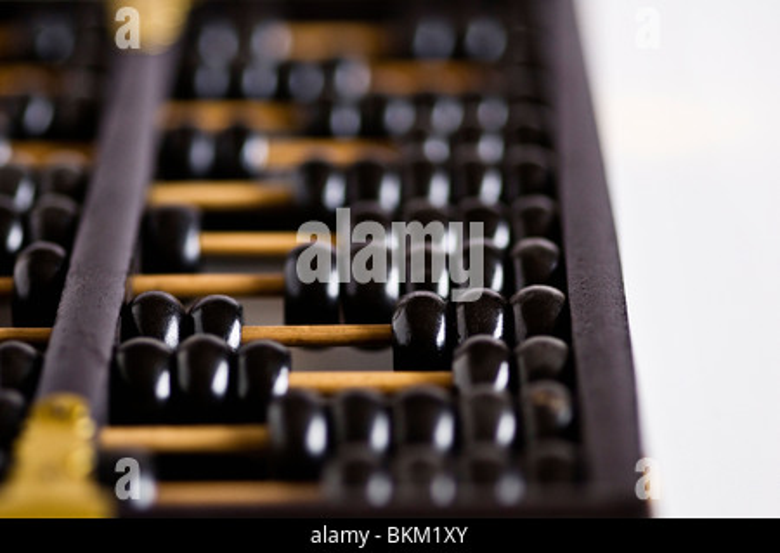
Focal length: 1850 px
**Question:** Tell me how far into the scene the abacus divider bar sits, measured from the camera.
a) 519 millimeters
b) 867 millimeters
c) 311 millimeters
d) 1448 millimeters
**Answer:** c

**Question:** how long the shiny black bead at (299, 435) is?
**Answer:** 13 millimeters

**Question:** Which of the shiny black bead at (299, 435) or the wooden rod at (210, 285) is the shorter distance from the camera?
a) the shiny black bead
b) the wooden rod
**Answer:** a

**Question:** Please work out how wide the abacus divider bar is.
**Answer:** 9 millimeters

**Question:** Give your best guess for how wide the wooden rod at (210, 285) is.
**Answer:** 3 millimeters

